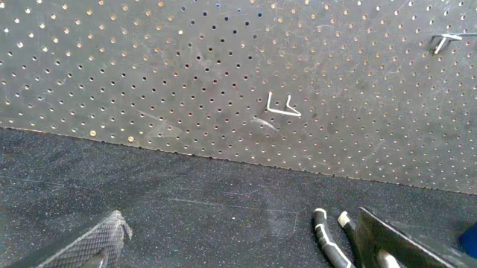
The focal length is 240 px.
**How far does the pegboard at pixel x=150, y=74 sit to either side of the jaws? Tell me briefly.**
For the pegboard: 12.3cm to the left.

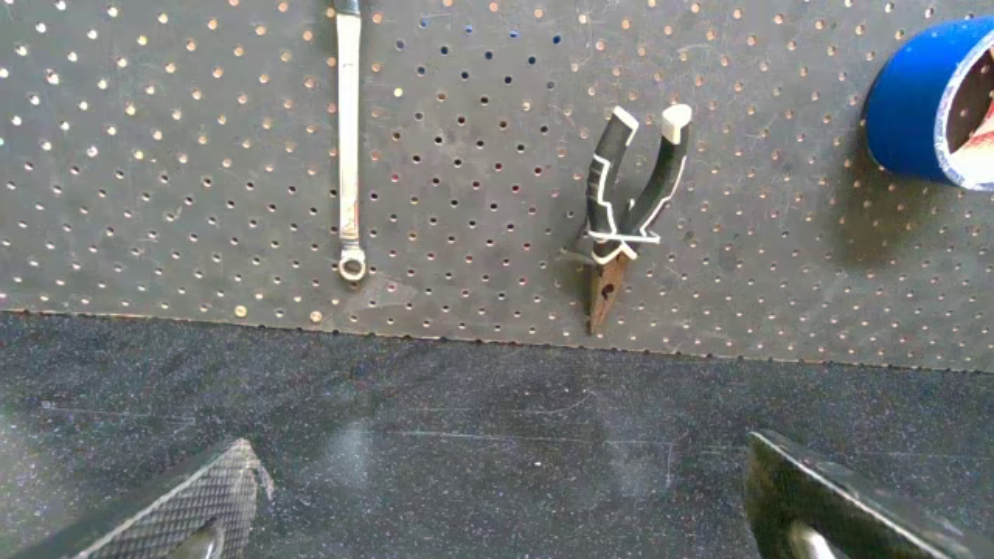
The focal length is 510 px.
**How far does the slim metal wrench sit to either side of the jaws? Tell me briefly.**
For the slim metal wrench: 9.6cm to the left.

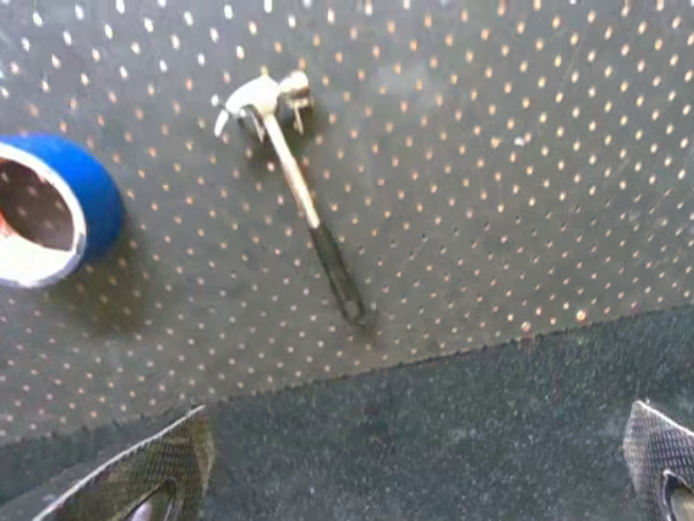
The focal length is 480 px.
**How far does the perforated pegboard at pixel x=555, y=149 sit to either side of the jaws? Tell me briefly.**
For the perforated pegboard: 9.9cm to the right.

